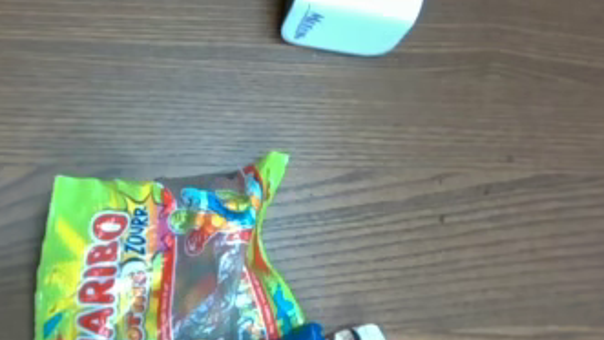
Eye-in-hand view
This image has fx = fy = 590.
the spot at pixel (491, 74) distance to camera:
20.2 in
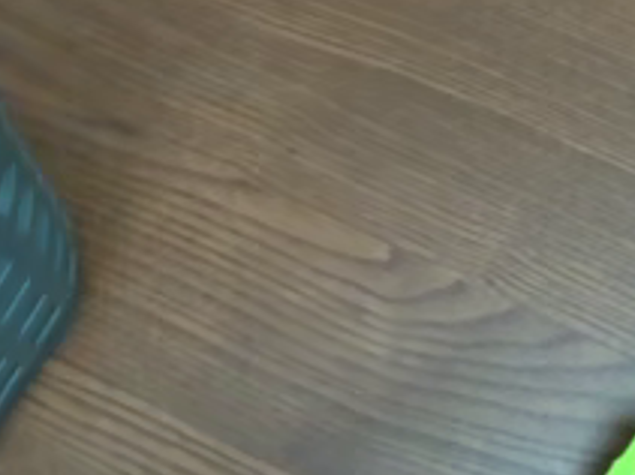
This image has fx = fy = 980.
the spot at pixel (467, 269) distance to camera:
19.0 in
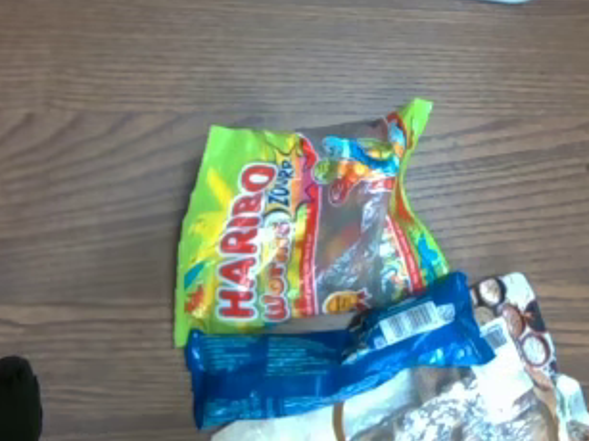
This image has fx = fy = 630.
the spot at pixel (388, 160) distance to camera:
15.1 in
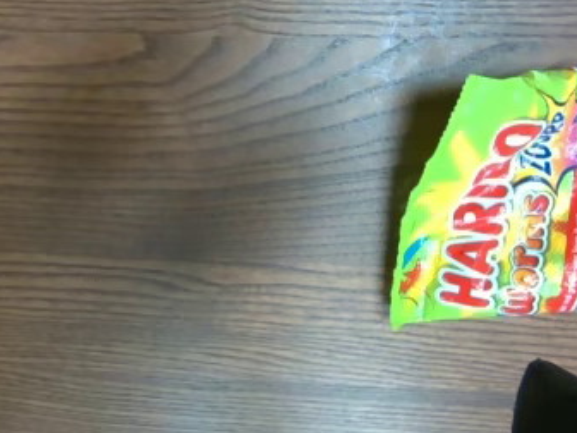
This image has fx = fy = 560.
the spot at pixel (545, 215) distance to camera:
11.3 in
